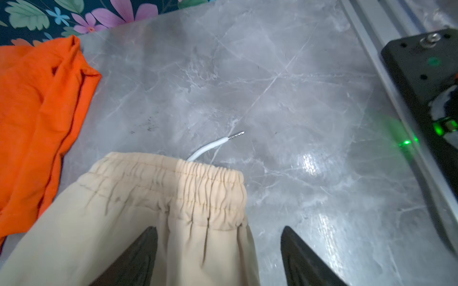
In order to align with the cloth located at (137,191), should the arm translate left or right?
left
